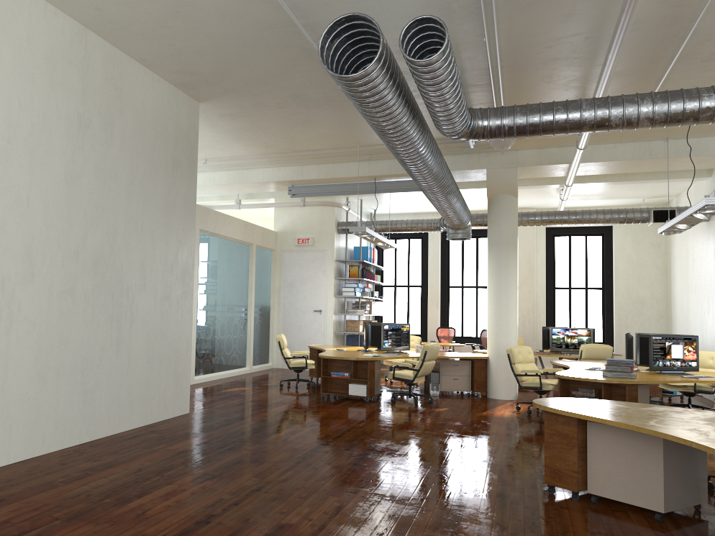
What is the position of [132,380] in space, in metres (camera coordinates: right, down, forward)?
(-2.66, 1.36, 7.29)

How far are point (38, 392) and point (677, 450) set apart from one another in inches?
213

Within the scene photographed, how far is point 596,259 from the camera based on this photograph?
2601cm

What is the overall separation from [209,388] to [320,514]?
7.25 m

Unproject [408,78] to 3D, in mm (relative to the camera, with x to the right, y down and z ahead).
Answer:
(624, -2388, 8330)

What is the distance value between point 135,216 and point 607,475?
542 cm

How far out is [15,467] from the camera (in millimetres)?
5235

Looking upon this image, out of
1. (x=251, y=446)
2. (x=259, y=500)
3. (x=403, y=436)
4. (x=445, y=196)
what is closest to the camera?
(x=259, y=500)

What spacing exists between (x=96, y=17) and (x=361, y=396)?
23.3ft

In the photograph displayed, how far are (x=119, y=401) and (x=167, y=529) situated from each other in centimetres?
330

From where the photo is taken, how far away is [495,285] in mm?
12316

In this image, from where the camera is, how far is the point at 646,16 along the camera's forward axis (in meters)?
6.89

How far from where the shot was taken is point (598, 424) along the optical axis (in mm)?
5604

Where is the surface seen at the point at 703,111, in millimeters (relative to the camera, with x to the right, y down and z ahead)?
(3173, -1472, 6731)

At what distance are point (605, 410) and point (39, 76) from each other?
19.2ft

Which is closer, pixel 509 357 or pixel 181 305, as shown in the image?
pixel 181 305

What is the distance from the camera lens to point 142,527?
13.4 ft

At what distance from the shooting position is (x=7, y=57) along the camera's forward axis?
17.4 ft

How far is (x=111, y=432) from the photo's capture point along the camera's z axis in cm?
687

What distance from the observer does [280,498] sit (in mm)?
4976

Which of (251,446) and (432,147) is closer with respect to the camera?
(251,446)

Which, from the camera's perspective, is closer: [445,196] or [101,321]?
[101,321]

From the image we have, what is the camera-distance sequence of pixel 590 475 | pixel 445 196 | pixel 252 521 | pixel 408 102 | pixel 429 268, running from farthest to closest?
pixel 429 268
pixel 445 196
pixel 408 102
pixel 590 475
pixel 252 521
